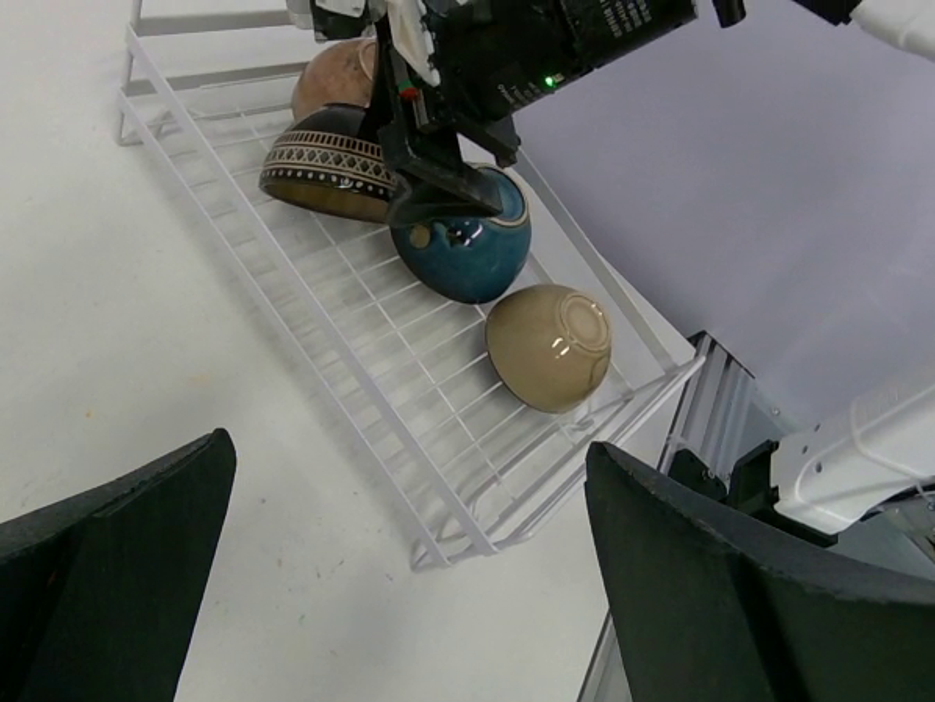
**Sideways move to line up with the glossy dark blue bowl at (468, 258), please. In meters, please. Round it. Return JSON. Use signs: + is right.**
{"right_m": 0.03}

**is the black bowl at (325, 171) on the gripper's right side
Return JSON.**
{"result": false}

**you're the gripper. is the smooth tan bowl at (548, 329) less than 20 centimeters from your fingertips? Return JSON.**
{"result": false}

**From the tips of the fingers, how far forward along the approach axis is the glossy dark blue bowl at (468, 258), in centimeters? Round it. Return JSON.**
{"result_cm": 29}

